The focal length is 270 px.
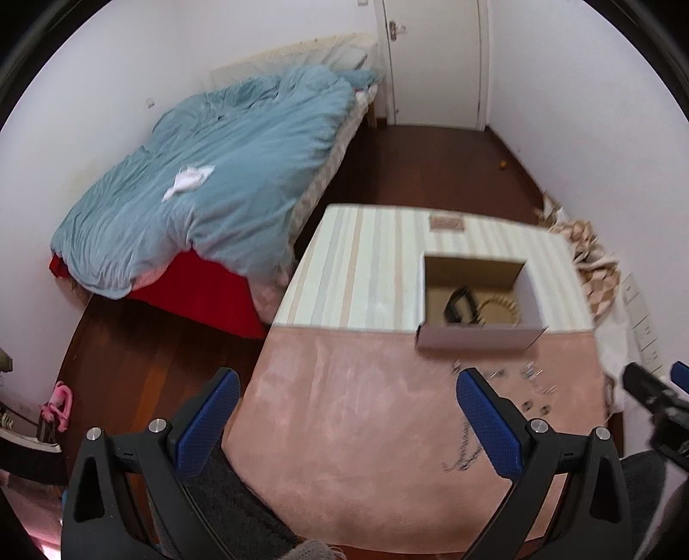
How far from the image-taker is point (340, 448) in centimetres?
29.2

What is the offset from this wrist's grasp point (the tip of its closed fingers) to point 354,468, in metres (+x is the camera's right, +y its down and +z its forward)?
(0.010, 0.183, 0.144)

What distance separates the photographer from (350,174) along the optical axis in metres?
1.54

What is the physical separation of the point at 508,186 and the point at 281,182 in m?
1.48

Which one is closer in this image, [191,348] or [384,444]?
[384,444]

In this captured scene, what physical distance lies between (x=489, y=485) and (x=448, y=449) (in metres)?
0.08

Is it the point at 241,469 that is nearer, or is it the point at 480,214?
the point at 241,469

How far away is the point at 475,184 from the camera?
1359 mm

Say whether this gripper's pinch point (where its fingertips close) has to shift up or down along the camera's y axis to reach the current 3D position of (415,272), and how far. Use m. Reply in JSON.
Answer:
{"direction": "up", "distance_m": 0.068}

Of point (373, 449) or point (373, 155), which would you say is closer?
point (373, 449)

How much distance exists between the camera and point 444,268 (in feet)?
1.27

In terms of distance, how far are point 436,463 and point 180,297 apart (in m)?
0.74

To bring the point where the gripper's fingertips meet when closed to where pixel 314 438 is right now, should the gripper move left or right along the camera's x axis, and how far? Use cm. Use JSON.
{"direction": "left", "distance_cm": 4.1}

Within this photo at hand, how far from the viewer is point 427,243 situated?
484 millimetres

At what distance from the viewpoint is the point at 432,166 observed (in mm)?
1519

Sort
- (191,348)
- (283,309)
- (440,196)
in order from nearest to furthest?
(283,309), (191,348), (440,196)

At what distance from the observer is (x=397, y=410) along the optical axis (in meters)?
0.31

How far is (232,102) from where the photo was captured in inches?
55.04

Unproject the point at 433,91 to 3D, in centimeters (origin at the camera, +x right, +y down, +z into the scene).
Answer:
(75.8, -174.0, 172.4)

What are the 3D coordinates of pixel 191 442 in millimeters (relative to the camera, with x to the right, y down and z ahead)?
(-47, 46, 61)

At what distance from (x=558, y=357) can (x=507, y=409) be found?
372 millimetres

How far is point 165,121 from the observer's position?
125.4 cm

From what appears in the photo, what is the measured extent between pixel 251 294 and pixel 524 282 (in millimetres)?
537

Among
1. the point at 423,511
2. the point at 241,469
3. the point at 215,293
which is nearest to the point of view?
the point at 423,511

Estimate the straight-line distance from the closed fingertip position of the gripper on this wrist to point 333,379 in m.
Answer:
0.24

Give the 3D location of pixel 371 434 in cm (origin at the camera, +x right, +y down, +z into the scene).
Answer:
(3.2, 18.0, 29.9)

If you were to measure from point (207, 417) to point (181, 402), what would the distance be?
970mm
